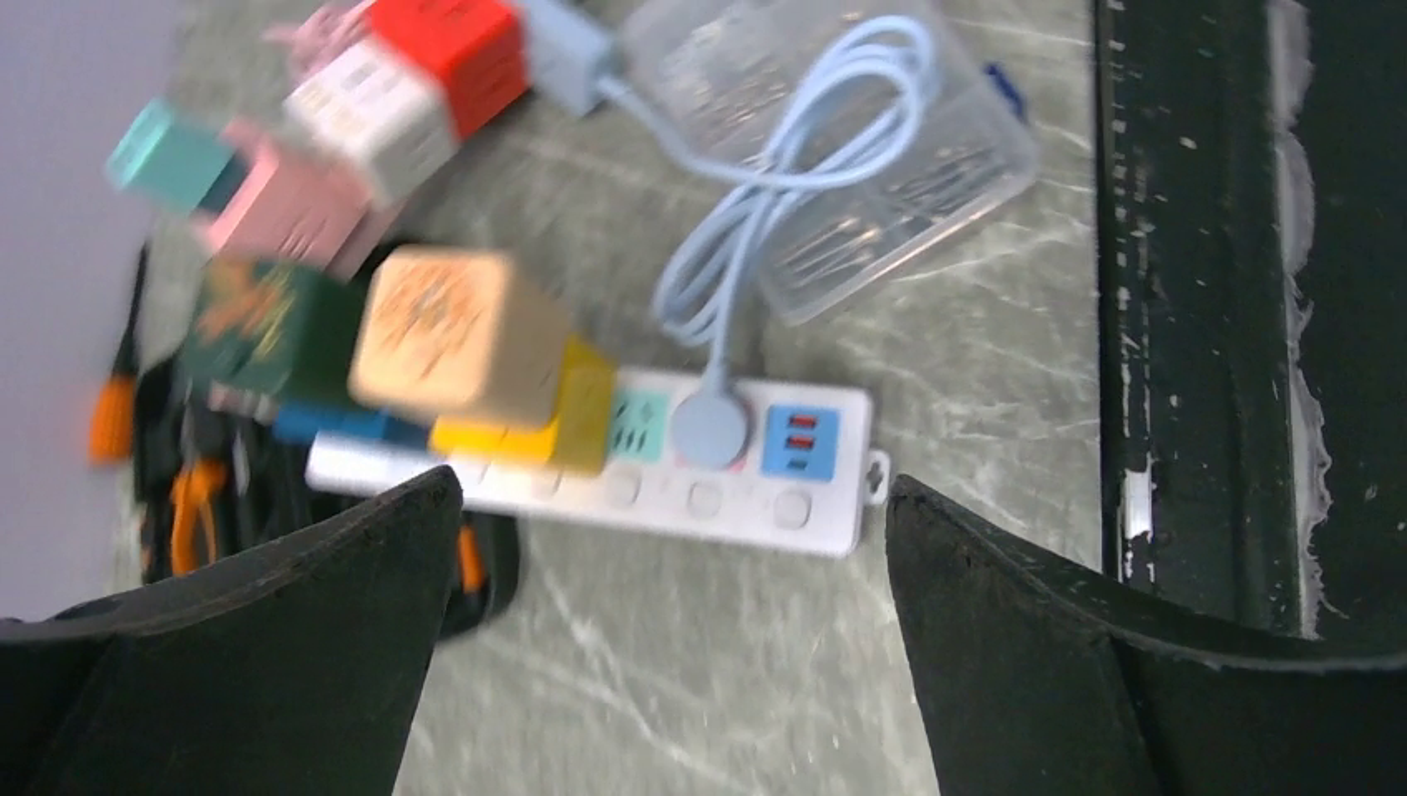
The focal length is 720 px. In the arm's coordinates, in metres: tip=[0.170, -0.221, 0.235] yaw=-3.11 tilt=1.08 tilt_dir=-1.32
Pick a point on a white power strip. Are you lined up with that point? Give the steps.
White power strip: at (783, 504)
Where the gripper would land, going straight down: (848, 501)
Offset right in the picture ≈ -0.028 m
Offset up in the picture ≈ -0.001 m
Picture right, in the arm's axes = (cos(yaw), sin(yaw)) = (cos(-3.11), sin(-3.11)) = (-1.000, -0.032)
Picture up, in the arm's axes = (-sin(yaw), cos(yaw)) = (0.032, -1.000)
Move = offset right × picture right + offset up × picture up = -0.028 × (-1.000, -0.032) + (-0.001) × (0.032, -1.000) = (0.028, 0.002) m
New position = tip + move = (0.170, -0.221) + (0.028, 0.002) = (0.198, -0.219) m
Distance to move = √(0.028² + 0.002²) = 0.028 m
Lined up (within 0.02 m)? 0.028 ≥ 0.02, so no
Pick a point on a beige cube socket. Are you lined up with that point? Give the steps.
Beige cube socket: at (467, 330)
Where the gripper would land, going straight down: (848, 501)
Offset right in the picture ≈ -0.107 m
Offset up in the picture ≈ 0.056 m
Picture right, in the arm's axes = (cos(yaw), sin(yaw)) = (cos(-3.11), sin(-3.11)) = (-1.000, -0.032)
Picture up, in the arm's axes = (-sin(yaw), cos(yaw)) = (0.032, -1.000)
Move = offset right × picture right + offset up × picture up = -0.107 × (-1.000, -0.032) + 0.056 × (0.032, -1.000) = (0.109, -0.053) m
New position = tip + move = (0.170, -0.221) + (0.109, -0.053) = (0.279, -0.274) m
Distance to move = √(0.109² + (-0.053)²) = 0.121 m
Lined up (within 0.02 m)? 0.121 ≥ 0.02, so no
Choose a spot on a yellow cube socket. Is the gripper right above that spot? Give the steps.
Yellow cube socket: at (564, 446)
Where the gripper would land, going straight down: (848, 501)
Offset right in the picture ≈ -0.113 m
Offset up in the picture ≈ 0.023 m
Picture right, in the arm's axes = (cos(yaw), sin(yaw)) = (cos(-3.11), sin(-3.11)) = (-1.000, -0.032)
Picture up, in the arm's axes = (-sin(yaw), cos(yaw)) = (0.032, -1.000)
Move = offset right × picture right + offset up × picture up = -0.113 × (-1.000, -0.032) + 0.023 × (0.032, -1.000) = (0.114, -0.019) m
New position = tip + move = (0.170, -0.221) + (0.114, -0.019) = (0.284, -0.240) m
Distance to move = √(0.114² + (-0.019)²) = 0.116 m
Lined up (within 0.02 m)? 0.116 ≥ 0.02, so no
